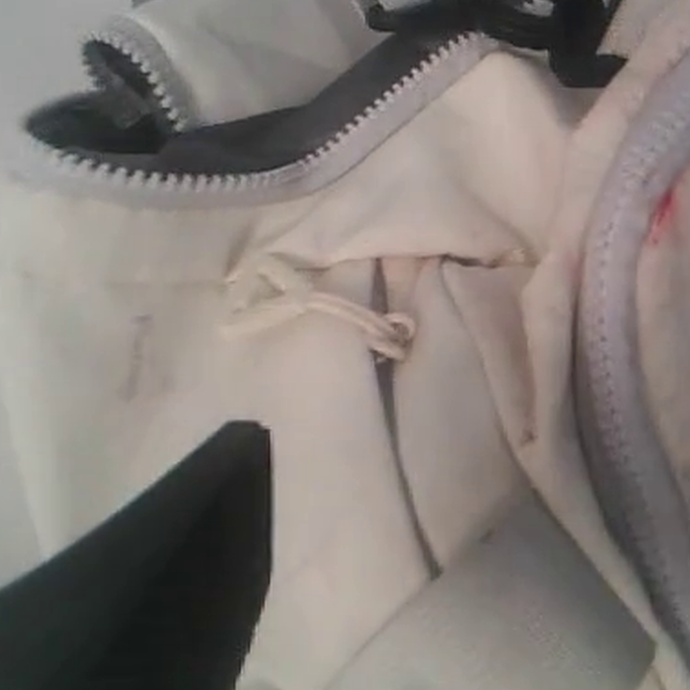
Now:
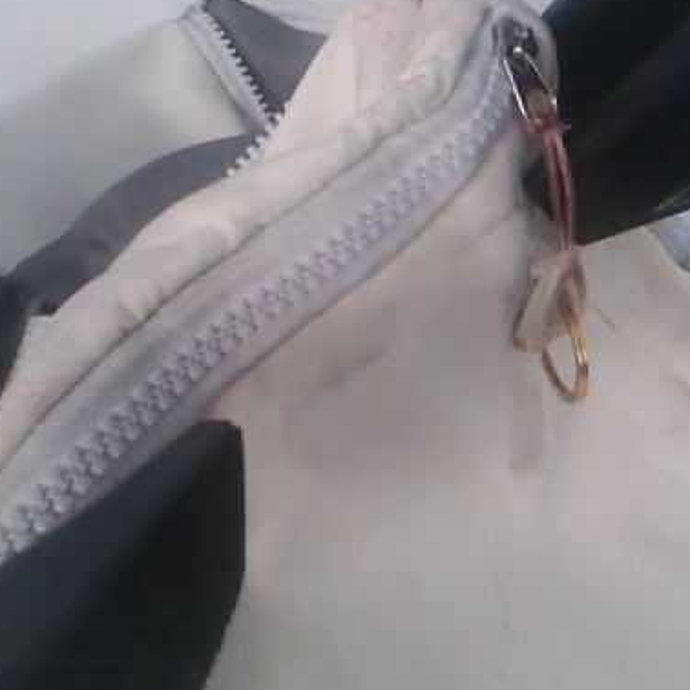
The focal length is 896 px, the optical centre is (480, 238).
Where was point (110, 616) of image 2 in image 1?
on the gripper
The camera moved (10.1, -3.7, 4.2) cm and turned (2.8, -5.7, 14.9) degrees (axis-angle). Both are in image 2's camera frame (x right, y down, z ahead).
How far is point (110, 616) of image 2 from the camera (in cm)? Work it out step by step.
In image 1: it moves with the camera, so can't triangulate
Depth ≈ 7.8 cm
